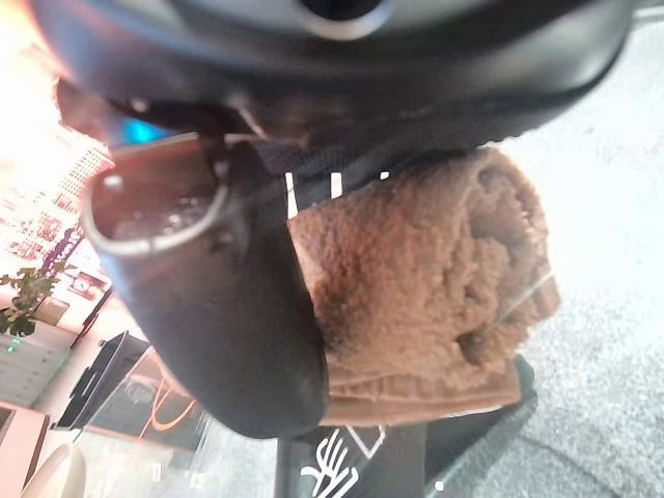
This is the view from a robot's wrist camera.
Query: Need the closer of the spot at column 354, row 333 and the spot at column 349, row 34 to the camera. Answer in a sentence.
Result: The spot at column 349, row 34 sits closer.
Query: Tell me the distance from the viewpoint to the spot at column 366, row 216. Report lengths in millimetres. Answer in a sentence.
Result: The camera is 72 millimeters from the spot at column 366, row 216.
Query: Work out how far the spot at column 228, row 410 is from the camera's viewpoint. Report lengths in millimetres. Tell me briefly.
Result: Somewhere near 69 millimeters.
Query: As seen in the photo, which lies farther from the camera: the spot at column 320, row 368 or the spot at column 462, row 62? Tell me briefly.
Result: The spot at column 320, row 368, by depth.
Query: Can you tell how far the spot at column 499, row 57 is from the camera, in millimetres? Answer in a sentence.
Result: It's about 42 millimeters away.
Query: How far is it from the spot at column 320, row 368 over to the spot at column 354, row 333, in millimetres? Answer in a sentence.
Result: The distance is about 11 millimeters.
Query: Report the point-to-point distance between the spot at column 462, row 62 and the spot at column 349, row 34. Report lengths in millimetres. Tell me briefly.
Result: Estimated: 16 millimeters.
